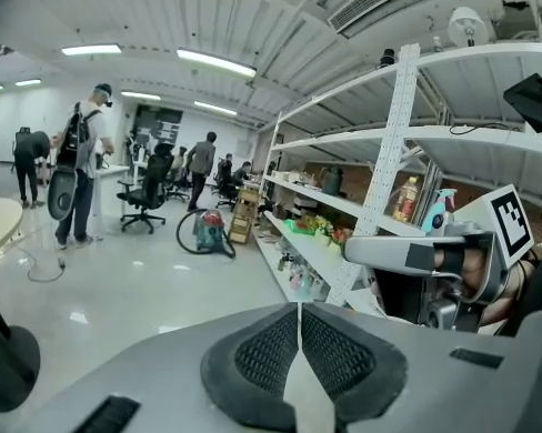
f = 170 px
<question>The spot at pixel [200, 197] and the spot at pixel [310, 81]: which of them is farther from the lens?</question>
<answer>spot at pixel [200, 197]</answer>
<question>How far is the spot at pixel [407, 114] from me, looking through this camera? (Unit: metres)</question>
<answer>0.55</answer>
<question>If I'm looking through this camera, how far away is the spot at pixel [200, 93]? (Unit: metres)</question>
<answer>4.20</answer>
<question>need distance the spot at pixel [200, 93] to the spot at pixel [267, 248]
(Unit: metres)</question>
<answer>4.92</answer>
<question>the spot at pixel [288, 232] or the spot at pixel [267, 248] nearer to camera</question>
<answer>spot at pixel [288, 232]</answer>
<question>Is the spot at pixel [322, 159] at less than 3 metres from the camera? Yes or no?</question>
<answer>Yes</answer>
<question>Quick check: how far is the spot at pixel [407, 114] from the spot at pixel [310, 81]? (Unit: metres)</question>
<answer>2.81</answer>
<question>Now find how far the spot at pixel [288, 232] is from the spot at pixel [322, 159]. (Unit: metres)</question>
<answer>1.18</answer>
